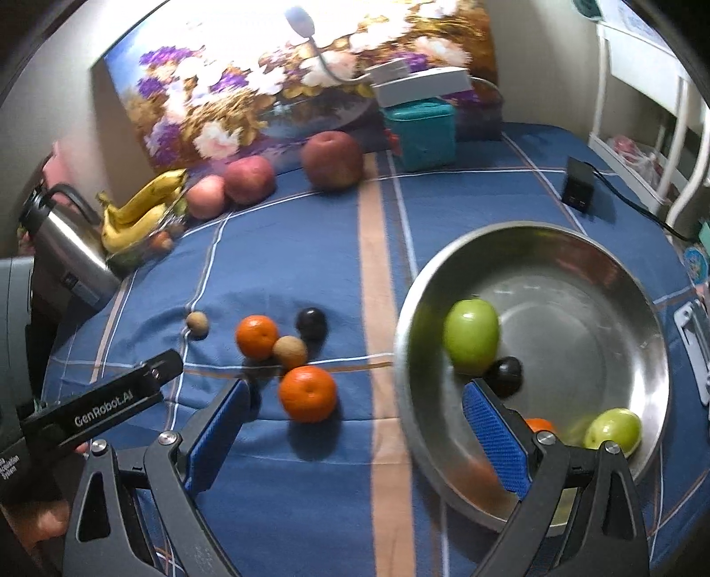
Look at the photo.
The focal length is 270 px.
1. Give me the range from the camera to the point at column 378, row 168. Roughly is fine.
The depth at the point at column 378, row 168 is 0.33 m.
2. How far do you reckon the point at column 551, row 446 is from the point at column 337, row 464? Roughly is fine.
The actual distance between the point at column 551, row 446 and the point at column 337, row 464 is close to 0.14 m.
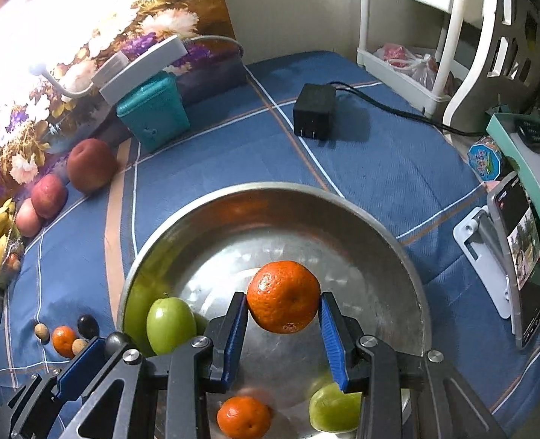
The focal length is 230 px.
3. Give me the range from the camera to the point at column 245, row 170. Roughly is fine.
The depth at the point at column 245, row 170 is 0.23 m.
4. How far do you reckon the point at column 94, row 254 is from the point at column 280, row 206? Roughly is fine.
The actual distance between the point at column 94, row 254 and the point at column 280, row 206 is close to 0.22 m.
